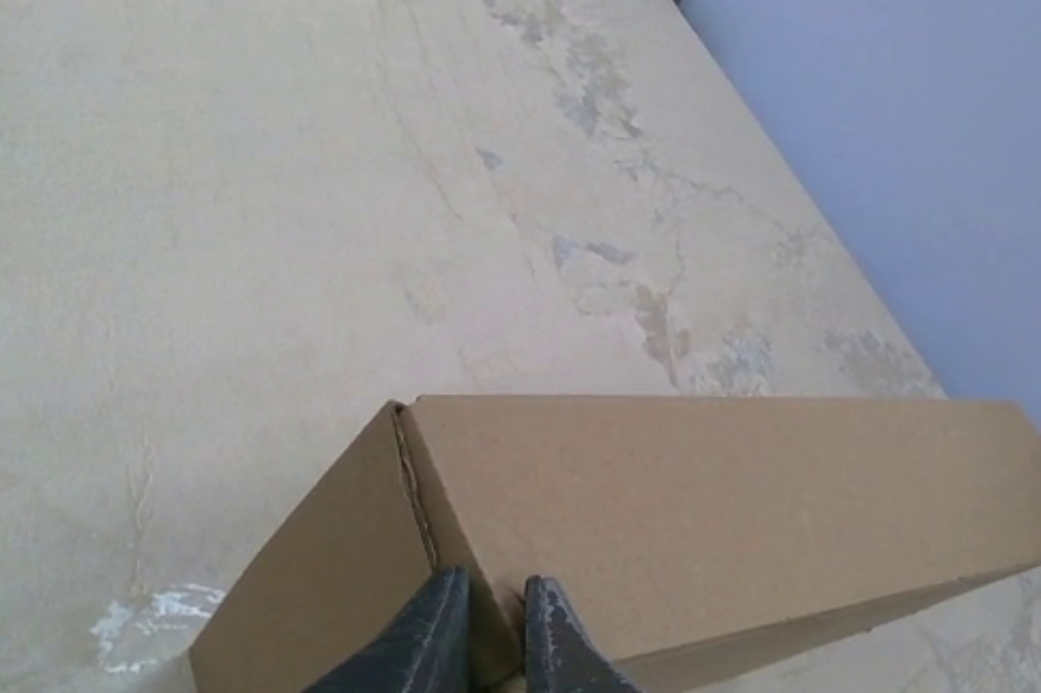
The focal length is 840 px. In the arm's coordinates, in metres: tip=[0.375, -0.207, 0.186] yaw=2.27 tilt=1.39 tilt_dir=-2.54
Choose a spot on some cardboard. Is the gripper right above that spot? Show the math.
Cardboard: pixel (724, 535)
Where the gripper would land: (487, 597)
Offset right in the image ~ 0.061 m
Offset up in the image ~ 0.027 m
Image right, in the arm's axes = (cos(yaw), sin(yaw)) = (cos(2.27), sin(2.27)) = (-0.644, 0.765)
Image up, in the arm's axes = (-sin(yaw), cos(yaw)) = (-0.765, -0.644)
Move = offset right * image right + offset up * image up = 0.061 * (-0.644, 0.765) + 0.027 * (-0.765, -0.644) = (-0.060, 0.029) m
Goal = tip + move = (0.375, -0.207) + (-0.060, 0.029) = (0.315, -0.178) m
Length of the move = sqrt((-0.060)**2 + 0.029**2) = 0.067 m
Lined up (within 0.02 m)? 0.067 >= 0.02, so no
